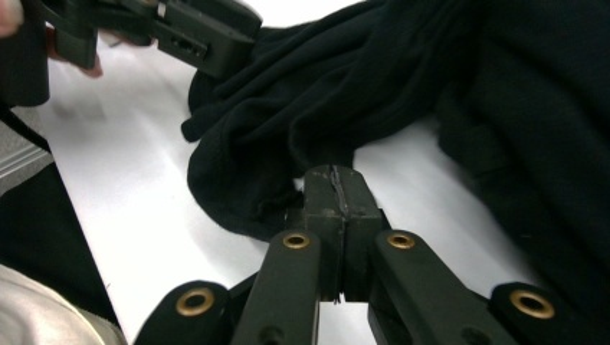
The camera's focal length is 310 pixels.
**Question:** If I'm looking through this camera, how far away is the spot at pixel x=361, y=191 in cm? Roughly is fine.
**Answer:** 9 centimetres

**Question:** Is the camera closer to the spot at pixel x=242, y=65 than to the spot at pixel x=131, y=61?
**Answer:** yes

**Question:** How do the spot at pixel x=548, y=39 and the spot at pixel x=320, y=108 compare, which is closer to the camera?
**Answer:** the spot at pixel x=548, y=39

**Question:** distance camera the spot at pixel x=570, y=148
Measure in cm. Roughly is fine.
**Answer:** 9 centimetres

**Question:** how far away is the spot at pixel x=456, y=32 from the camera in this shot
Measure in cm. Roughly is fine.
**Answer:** 13 centimetres

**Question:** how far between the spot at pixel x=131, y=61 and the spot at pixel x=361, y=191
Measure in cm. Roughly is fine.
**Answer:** 23 centimetres

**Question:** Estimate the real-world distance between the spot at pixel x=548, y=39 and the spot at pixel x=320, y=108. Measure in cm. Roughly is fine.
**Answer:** 8 centimetres

